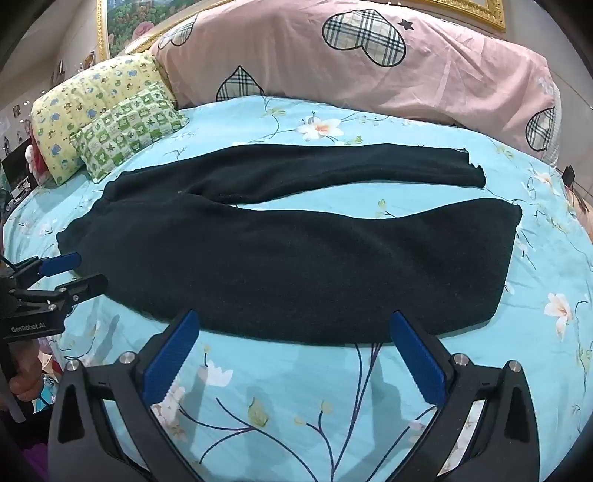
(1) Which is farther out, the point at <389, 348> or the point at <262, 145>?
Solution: The point at <262, 145>.
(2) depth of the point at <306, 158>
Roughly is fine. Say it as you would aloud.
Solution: Three hundred forty-four millimetres.
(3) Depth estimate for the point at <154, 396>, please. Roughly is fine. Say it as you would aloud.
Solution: Fifty-nine millimetres.
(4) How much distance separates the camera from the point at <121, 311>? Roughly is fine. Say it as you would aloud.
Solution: One hundred seventy-nine millimetres.
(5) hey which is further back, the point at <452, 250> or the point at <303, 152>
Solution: The point at <303, 152>.
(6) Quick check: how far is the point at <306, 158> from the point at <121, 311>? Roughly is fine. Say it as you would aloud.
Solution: Three hundred thirty millimetres.
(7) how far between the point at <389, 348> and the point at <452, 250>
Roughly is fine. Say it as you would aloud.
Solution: Ninety-nine millimetres.
